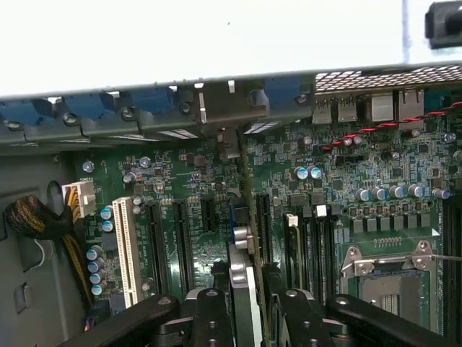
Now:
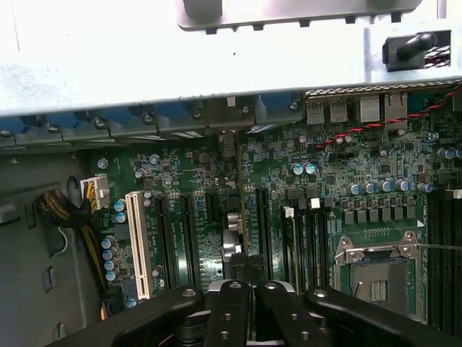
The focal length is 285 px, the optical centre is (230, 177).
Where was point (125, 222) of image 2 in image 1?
[112, 231]
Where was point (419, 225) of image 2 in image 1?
[433, 234]
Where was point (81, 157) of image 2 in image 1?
[64, 159]
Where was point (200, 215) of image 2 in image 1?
[195, 223]
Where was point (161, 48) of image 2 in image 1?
[130, 15]
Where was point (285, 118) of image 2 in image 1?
[291, 113]
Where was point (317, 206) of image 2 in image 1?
[324, 214]
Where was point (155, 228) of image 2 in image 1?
[146, 237]
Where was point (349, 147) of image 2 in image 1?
[358, 149]
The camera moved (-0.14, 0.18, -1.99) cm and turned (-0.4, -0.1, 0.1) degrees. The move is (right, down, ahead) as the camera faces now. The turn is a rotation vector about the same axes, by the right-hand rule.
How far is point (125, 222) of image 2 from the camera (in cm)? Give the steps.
In image 1: (112, 231)
Lens distortion: small
Corrected for the turn = (112, 231) rotated by (0.4, 0.1, -0.1) degrees = (113, 229)
Disparity in x = 113 - 125 = -12 px
Pixels from centre = 113 - 230 = -117 px
Depth = (focal length × move right - pixels from centre × move ahead) / disparity = (285 × (-0.14) - (-117) × (-1.99)) / (-12) = (-39.9 - 232.83) / (-12) = -272.73 / (-12) = 22.7 cm
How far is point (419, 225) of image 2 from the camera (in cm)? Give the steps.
In image 1: (433, 234)
Lens distortion: small
Corrected for the turn = (433, 234) rotated by (0.4, 0.1, -0.1) degrees = (434, 232)
Disparity in x = 434 - 419 = 15 px
Pixels from centre = 434 - 230 = 204 px
Depth = (focal length × move right - pixels from centre × move ahead) / disparity = (285 × (-0.14) - 204 × (-1.99)) / 15 = (-39.9 - (-405.96)) / 15 = 366.06 / 15 = 24.4 cm
